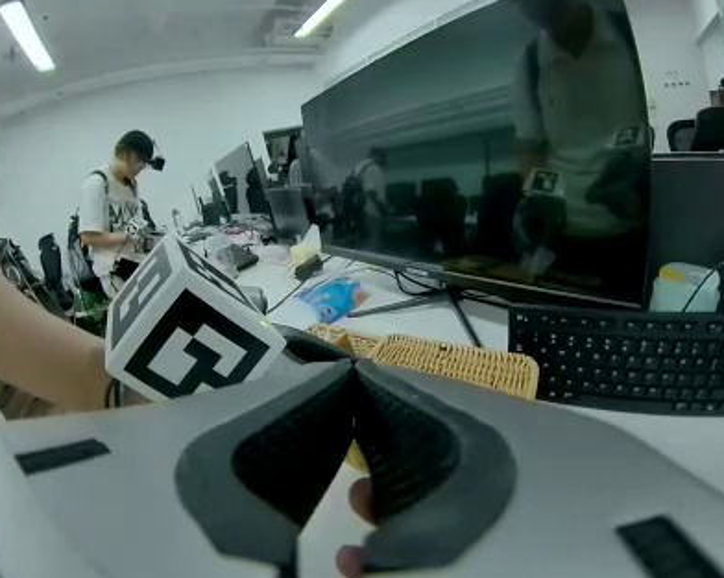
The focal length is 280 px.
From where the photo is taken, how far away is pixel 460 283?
0.401 m

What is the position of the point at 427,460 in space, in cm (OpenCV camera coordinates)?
(1.8, 4.9, 7.6)

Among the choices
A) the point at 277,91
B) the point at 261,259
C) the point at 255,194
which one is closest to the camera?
the point at 255,194

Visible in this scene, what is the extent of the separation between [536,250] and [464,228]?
10.1 centimetres

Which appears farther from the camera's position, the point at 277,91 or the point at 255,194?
the point at 277,91

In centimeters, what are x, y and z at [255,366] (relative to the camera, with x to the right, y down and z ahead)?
(-5.2, 4.0, 13.6)

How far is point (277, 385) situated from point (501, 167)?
32.6cm

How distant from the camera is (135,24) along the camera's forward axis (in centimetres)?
176.1

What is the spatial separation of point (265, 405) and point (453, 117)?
36.9 cm

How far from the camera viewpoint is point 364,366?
0.357 ft

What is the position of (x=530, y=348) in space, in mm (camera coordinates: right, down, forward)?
(189, 74, 295)

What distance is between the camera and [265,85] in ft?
11.167

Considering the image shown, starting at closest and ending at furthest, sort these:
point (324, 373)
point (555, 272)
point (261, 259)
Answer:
point (324, 373) → point (555, 272) → point (261, 259)

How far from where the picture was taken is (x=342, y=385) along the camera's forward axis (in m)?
0.105

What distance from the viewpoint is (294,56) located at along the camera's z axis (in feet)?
10.451

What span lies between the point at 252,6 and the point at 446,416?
14.300 feet

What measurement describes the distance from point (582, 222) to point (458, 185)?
16.1cm

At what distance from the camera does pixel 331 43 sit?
9.788ft

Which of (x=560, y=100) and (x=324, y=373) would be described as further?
(x=560, y=100)

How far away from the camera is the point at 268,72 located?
3345 millimetres

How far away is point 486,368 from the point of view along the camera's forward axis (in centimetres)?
26.7

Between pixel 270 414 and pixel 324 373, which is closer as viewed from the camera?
pixel 270 414

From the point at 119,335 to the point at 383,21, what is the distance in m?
3.870
